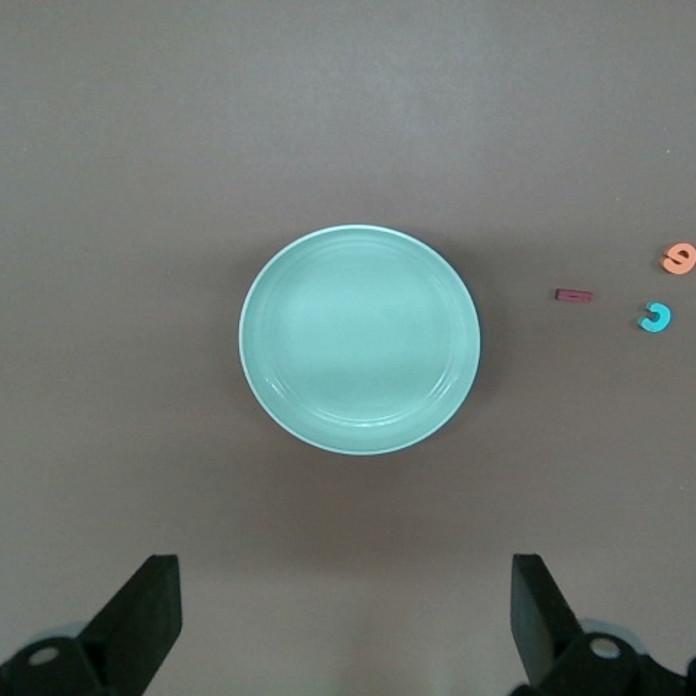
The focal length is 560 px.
Moving forward 200 millimeters along where it's aimed, does the hand stay short of the green plate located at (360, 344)? (yes/no) yes
